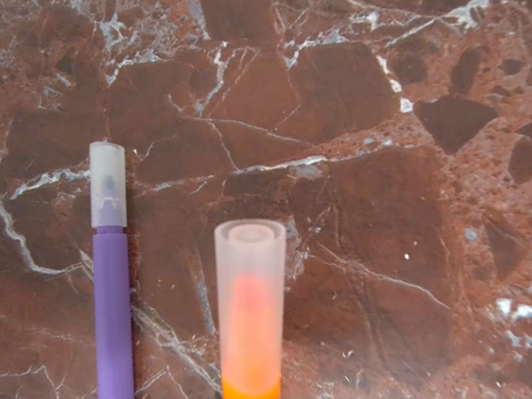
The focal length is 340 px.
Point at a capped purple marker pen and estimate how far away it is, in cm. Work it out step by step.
Pixel: (113, 337)
Opposite edges: (94, 309), (130, 307)
Apparent span = √((130 - 94)² + (309 - 307)²) = 36 px
Actual span ≈ 1.5 cm
Depth = focal length · actual span / apparent span = 340 · 1.5 / 36 = 14.2 cm
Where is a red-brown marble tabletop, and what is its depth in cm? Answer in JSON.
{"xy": [451, 141], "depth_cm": 14.5}
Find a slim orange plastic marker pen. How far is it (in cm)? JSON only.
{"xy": [250, 397], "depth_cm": 8.0}
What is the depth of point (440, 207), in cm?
14.4
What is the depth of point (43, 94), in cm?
17.2
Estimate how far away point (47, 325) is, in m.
0.165
